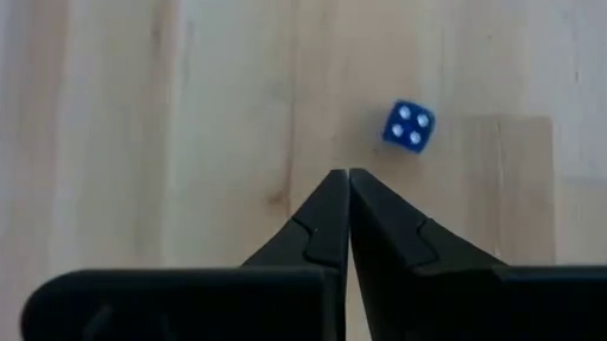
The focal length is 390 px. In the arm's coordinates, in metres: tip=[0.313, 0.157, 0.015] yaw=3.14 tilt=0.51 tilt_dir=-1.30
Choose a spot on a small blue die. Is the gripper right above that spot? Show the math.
Small blue die: pixel (410, 126)
Going straight down, the gripper lands at: (359, 189)
Gap right in the picture ≈ 0.017 m
Gap up in the picture ≈ 0.020 m
Picture right, in the arm's axes = (cos(yaw), sin(yaw)) = (cos(3.14), sin(3.14)) = (-1.000, 0.002)
Picture up, in the arm's axes = (-sin(yaw), cos(yaw)) = (-0.002, -1.000)
Move = gap right · picture right + gap up · picture up = 0.017 · (-1.000, 0.002) + 0.020 · (-0.002, -1.000) = (-0.017, -0.020) m
Goal = tip + move = (0.313, 0.157) + (-0.017, -0.020) = (0.296, 0.137) m
Length of the move = √((-0.017)² + (-0.020)²) = 0.026 m
Lined up (within 0.02 m)? 0.026 ≥ 0.02, so no
